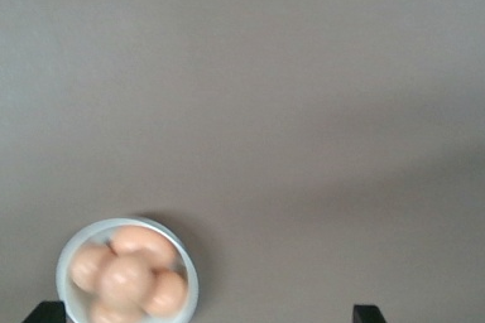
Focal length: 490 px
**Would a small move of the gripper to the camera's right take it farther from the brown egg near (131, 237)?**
Yes

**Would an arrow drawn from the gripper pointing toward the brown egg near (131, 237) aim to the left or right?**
Left

